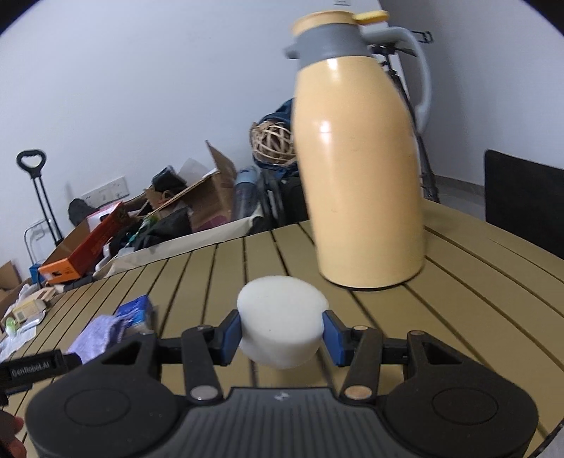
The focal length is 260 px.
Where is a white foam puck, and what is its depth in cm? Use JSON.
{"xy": [281, 310], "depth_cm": 13.7}
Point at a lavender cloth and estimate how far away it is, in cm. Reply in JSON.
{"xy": [104, 331], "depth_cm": 25.5}
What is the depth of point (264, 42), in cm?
86.1
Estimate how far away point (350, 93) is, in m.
0.208
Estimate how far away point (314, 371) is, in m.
0.200
